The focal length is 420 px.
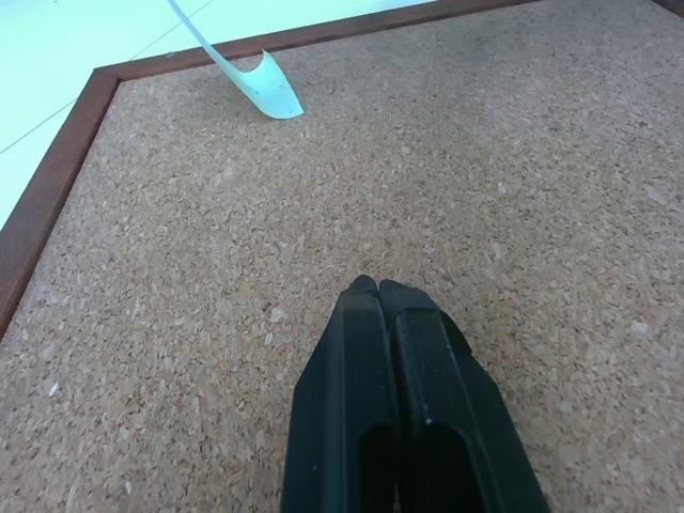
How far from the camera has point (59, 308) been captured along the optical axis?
119mm

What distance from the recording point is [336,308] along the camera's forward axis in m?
0.086

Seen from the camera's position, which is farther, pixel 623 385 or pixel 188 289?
pixel 188 289

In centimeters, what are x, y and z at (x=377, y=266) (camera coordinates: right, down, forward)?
(0.9, 0.2, 11.3)

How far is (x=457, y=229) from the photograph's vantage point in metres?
0.118

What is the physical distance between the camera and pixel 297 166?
0.478 ft

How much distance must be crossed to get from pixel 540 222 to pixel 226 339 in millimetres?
89

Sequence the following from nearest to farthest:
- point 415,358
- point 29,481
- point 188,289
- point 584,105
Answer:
point 415,358 → point 29,481 → point 188,289 → point 584,105

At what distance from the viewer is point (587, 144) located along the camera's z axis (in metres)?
0.133

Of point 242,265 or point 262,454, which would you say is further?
point 242,265

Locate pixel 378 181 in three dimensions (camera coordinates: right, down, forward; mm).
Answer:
(11, -25, 135)

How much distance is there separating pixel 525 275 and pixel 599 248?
2.1cm

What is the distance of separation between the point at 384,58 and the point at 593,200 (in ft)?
0.375

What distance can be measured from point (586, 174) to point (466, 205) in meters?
0.038

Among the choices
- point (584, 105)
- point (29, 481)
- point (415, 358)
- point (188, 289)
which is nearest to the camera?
point (415, 358)

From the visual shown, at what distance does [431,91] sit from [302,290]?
4.01 inches

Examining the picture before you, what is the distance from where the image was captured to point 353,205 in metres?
0.129

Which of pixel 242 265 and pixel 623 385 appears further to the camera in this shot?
pixel 242 265

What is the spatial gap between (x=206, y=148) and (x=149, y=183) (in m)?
0.025

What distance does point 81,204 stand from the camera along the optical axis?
149 mm

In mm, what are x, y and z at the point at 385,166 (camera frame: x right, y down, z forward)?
(14, -31, 139)

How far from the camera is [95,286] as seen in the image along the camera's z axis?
0.403 feet

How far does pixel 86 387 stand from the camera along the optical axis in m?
0.102
